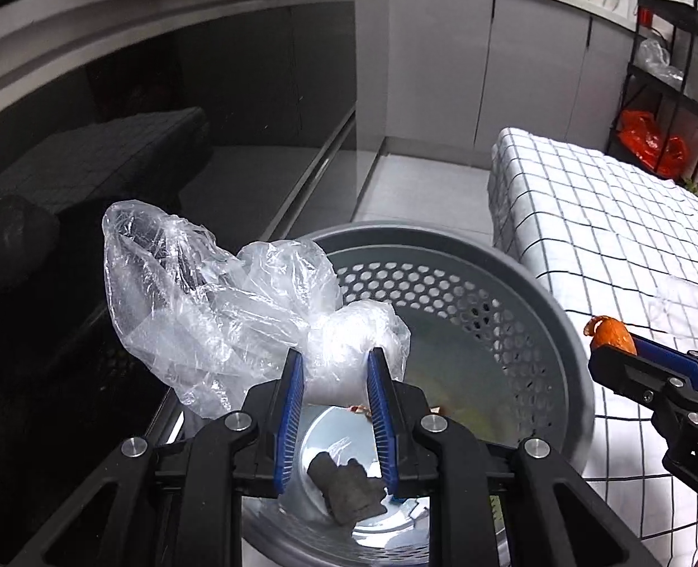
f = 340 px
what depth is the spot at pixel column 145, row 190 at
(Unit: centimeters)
20.2
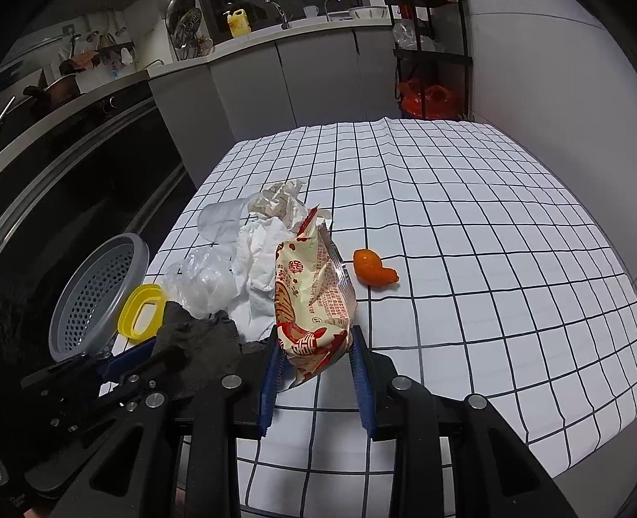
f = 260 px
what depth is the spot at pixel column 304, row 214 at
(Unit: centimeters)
24.1
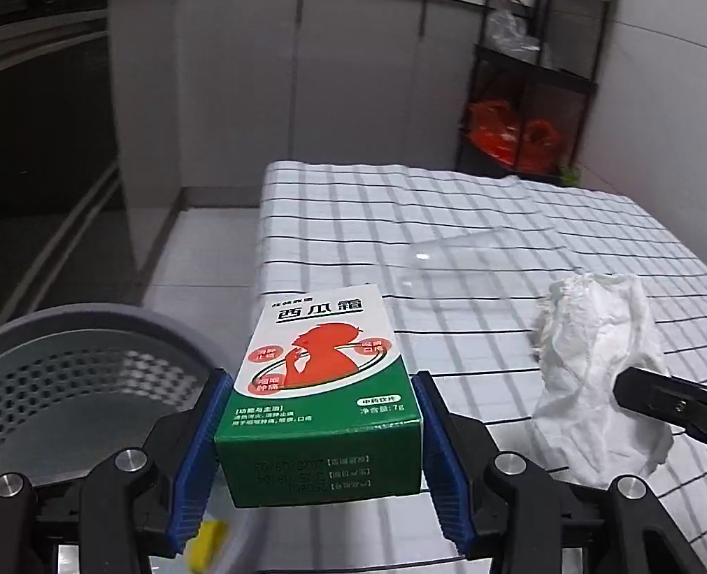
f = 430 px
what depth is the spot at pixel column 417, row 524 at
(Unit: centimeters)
21.9
